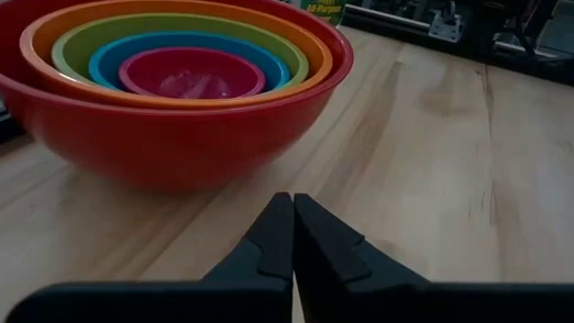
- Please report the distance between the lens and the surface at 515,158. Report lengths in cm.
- Roughly 40.3 cm from the viewpoint.
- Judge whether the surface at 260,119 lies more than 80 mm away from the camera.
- yes
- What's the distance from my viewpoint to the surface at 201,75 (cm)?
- It's roughly 32.9 cm from the lens.
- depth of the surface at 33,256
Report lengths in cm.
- Depth: 21.1 cm.
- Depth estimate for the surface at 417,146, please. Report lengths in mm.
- Close to 391 mm.
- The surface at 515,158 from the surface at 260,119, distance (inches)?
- About 13.5 in apart.
